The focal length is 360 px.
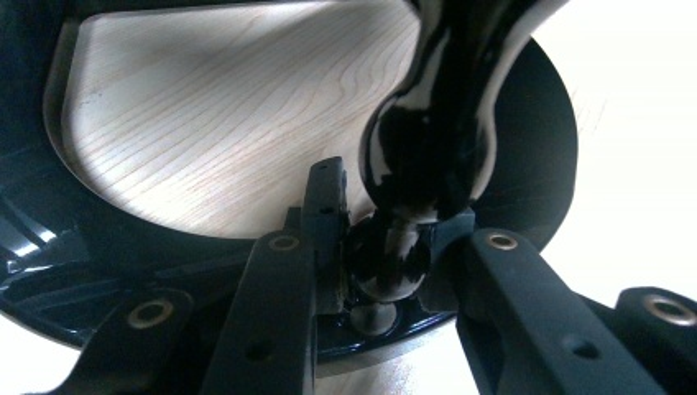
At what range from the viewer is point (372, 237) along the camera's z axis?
0.264 ft

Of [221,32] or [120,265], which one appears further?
[221,32]

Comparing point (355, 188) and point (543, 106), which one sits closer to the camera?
point (355, 188)

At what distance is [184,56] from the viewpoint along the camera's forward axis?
0.592ft

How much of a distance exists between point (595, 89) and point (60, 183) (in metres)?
0.244

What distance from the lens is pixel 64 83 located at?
0.534 feet

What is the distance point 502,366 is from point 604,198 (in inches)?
4.56

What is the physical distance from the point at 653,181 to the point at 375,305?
0.144 m

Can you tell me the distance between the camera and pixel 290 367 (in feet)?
0.156

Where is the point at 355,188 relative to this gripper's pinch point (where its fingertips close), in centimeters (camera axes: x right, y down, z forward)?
(-0.7, -0.5, 1.9)

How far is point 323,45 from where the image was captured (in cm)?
19.5

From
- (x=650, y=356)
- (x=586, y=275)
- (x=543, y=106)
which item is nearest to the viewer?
(x=650, y=356)

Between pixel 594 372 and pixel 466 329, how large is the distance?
31 mm

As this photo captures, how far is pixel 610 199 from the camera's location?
5.74 inches

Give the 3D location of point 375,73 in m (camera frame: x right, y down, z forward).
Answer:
(0.014, -0.064, 0.183)

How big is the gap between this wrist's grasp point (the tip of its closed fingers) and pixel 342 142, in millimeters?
51

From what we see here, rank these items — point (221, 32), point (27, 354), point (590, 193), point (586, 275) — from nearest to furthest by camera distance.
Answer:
1. point (27, 354)
2. point (586, 275)
3. point (590, 193)
4. point (221, 32)

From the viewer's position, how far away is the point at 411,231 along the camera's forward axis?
7.6cm

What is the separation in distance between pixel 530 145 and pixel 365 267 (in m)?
0.108

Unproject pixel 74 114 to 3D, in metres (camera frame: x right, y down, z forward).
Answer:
(-0.118, -0.036, 0.152)

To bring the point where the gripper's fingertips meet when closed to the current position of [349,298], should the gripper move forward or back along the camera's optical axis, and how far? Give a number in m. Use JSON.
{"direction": "back", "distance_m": 0.023}

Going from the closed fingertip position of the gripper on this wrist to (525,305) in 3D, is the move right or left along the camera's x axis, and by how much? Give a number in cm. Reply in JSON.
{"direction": "right", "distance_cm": 1.9}

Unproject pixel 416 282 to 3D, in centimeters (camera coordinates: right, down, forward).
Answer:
(1.6, 2.0, 8.3)

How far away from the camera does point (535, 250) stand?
7.4 cm

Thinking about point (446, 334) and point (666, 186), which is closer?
point (446, 334)

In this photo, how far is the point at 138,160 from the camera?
0.462 ft

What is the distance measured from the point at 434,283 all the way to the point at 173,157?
11.4cm
